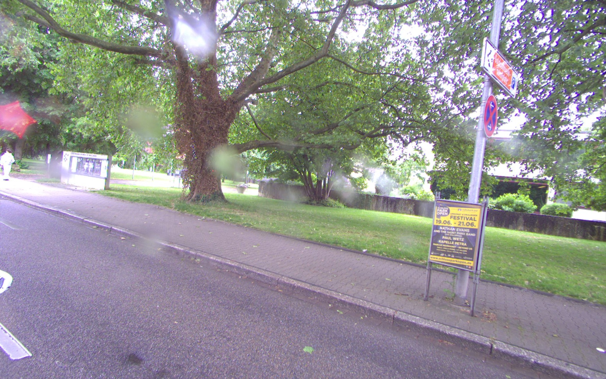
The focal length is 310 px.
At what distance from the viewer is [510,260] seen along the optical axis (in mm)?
8275

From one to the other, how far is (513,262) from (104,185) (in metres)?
17.8

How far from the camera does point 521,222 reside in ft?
72.2

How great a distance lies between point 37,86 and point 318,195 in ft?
87.5

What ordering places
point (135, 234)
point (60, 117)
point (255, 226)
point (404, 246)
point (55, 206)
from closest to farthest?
point (135, 234) → point (404, 246) → point (255, 226) → point (55, 206) → point (60, 117)

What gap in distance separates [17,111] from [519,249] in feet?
118

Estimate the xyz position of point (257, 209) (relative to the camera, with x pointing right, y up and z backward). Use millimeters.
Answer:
(-2184, -522, -14509)

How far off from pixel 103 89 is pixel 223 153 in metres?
5.95

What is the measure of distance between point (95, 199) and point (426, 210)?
21.7 m

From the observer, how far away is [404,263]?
7035mm

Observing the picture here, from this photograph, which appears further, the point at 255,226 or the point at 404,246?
the point at 255,226

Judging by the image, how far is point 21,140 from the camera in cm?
2722

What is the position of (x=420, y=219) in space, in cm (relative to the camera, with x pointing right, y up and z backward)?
(745, -136, -2002)

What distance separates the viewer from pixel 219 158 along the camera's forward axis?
44.4 ft

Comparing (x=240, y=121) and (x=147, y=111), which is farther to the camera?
(x=147, y=111)

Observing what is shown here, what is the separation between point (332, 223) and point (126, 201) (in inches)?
341

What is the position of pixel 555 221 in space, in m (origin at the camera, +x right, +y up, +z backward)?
(17.11, -1.55, -21.24)

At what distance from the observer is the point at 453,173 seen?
18.0m

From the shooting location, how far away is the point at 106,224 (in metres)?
8.32

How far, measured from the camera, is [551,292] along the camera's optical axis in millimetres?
5841

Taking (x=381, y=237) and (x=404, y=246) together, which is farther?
(x=381, y=237)

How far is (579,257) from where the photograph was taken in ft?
34.8

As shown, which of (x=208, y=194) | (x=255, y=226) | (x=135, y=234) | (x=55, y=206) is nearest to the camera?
(x=135, y=234)
